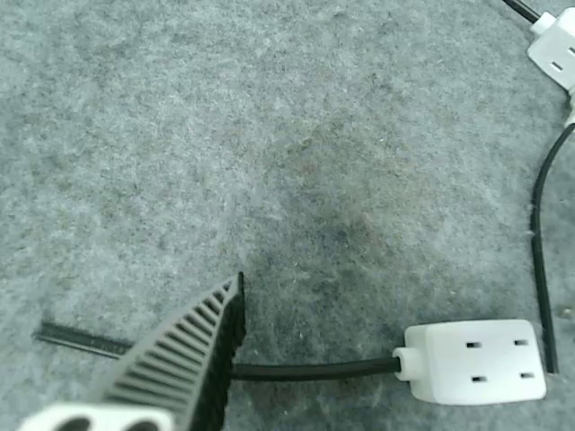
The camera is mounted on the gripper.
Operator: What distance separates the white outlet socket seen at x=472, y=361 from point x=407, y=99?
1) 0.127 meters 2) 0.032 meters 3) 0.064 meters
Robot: 1) 0.127 meters
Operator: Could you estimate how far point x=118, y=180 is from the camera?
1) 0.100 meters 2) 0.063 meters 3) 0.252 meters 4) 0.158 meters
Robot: 4) 0.158 meters
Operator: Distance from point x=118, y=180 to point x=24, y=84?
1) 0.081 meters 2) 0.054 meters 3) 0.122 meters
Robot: 2) 0.054 meters
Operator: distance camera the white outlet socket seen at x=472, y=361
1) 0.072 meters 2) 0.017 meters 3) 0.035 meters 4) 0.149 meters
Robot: 4) 0.149 meters
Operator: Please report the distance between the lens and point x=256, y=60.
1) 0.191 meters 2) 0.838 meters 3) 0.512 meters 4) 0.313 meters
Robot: 1) 0.191 meters
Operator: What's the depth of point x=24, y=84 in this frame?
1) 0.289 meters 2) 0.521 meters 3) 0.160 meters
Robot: 3) 0.160 meters
